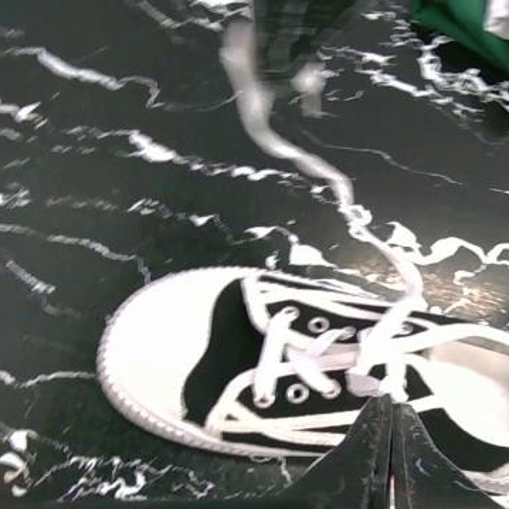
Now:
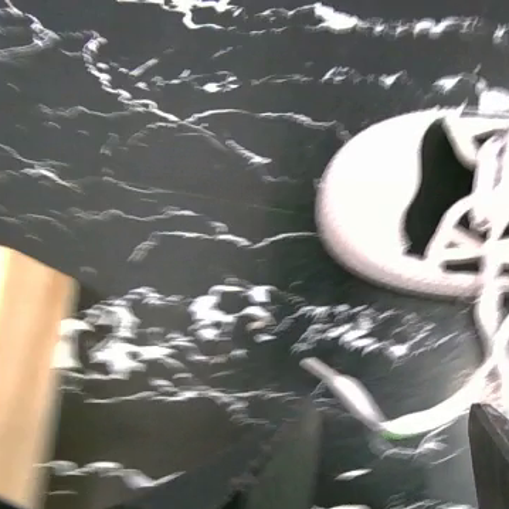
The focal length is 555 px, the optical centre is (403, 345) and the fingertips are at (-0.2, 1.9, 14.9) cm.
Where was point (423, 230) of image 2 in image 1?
[205, 397]
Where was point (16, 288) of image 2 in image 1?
out of view
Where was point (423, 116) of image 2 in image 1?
[222, 274]
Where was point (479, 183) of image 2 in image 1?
[265, 357]
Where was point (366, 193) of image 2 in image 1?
[149, 351]
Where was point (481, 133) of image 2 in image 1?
[276, 302]
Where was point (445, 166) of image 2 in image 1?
[237, 330]
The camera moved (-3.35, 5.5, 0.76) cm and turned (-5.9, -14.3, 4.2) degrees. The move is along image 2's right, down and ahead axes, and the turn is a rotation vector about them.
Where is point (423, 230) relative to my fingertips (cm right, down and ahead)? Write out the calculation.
Match in image 1: (205, 397)
Lens distortion: small
With the camera's turn undone = (205, 397) rotated by (5.9, 14.3, -4.2) degrees = (354, 347)
Disparity in y = 347 - 230 = 117 px
Pixels from centre = 347 - 345 = 2 px
Depth = (focal length * move down - pixels from centre * move ahead) / disparity = (555 * 5.5 - 2 * 0.76) / 117 = (3052.5 - 1.52) / 117 = 3050.98 / 117 = 26.1 cm
Right of the camera = (x - centre x) * depth / focal length = (423 - 403) * 26.1 / 555 = 0.9 cm
Down from the camera = (y - centre y) * depth / focal length = (230 - 345) * 26.1 / 555 = -5.4 cm
Offset = (right, down, depth) - fingertips = (0.9, -5.4, 26.1) - (-0.2, 1.9, 14.9) = (1.1, -7.3, 11.2) cm
Is that point where the fingertips would close? no
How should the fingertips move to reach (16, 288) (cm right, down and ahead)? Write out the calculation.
Match in image 1: out of view, so can't triangulate
Depth ≈ 26.3 cm
Right of the camera ≈ -18.6 cm
Down from the camera ≈ -2.7 cm
Offset = (right, down, depth) - fingertips = (-18.6, -2.7, 26.3) - (-0.2, 1.9, 14.9) = (-18.4, -4.6, 11.4) cm
Is that point where the fingertips would close? no
